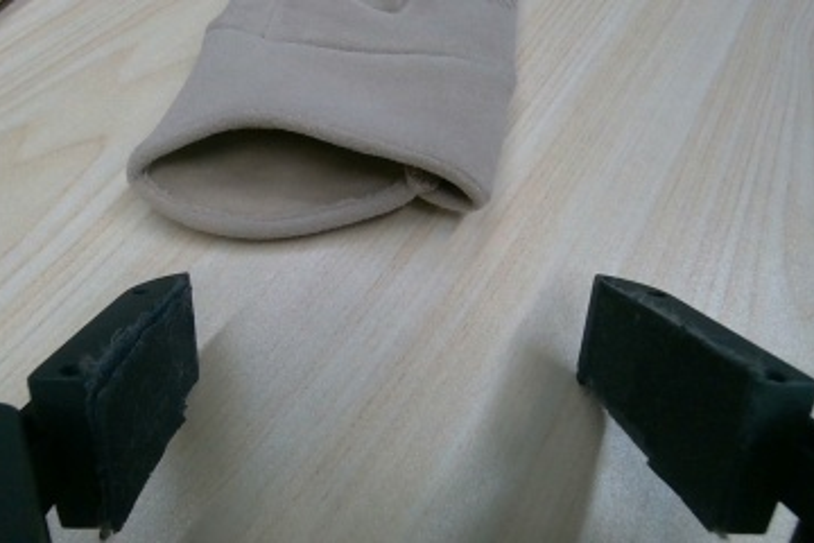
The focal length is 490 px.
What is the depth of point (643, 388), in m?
0.08
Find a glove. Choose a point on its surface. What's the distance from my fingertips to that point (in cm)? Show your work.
Where the fingertips would meet: pixel (387, 304), depth: about 11.4 cm
Glove: pixel (333, 118), depth: about 11.2 cm
Forward = object depth - fingertip depth = 11.2 - 11.4 = -0.2 cm
Right of the fingertips: about -1.2 cm
Down from the fingertips: about -4.2 cm
Total distance = sqrt(forward^2 + right^2 + down^2) = sqrt((-0.2)^2 + (-1.2)^2 + (-4.2)^2) = 4.4 cm
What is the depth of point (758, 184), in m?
0.13
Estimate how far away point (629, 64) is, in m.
0.15
